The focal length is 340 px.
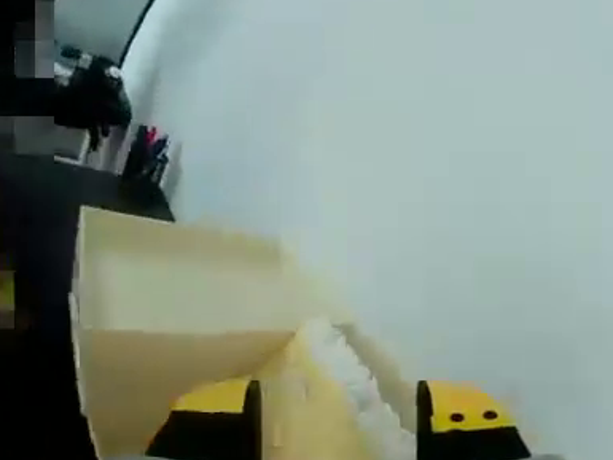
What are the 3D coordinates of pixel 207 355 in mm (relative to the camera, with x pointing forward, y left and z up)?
(204, 66, -82)

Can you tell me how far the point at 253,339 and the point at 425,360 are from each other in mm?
133

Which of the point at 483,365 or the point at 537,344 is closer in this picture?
the point at 537,344

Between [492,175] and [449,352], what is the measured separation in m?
0.138

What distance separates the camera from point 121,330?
0.159m

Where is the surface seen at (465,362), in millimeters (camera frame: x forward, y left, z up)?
(216, -116, -99)

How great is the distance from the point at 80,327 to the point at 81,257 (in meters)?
0.063

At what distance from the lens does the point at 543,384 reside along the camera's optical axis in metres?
0.171

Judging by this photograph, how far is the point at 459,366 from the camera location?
0.219m

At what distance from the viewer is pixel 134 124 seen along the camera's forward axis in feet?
3.564

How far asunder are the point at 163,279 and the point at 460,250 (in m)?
0.218

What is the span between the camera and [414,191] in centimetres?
26.8

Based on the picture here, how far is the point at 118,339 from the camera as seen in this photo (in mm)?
159

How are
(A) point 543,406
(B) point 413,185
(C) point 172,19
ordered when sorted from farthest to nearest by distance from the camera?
(C) point 172,19 → (B) point 413,185 → (A) point 543,406

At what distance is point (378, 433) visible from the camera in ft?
0.574

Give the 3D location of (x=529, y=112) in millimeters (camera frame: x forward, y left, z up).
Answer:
(201, -165, 89)

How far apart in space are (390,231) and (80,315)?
240mm

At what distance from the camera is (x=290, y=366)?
0.748 feet

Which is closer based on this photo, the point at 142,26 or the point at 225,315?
the point at 225,315

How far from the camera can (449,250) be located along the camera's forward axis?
24.0 centimetres

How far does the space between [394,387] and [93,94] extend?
1388mm

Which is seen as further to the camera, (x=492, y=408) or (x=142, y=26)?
(x=142, y=26)

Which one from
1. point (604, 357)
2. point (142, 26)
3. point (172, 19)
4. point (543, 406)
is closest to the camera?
point (604, 357)
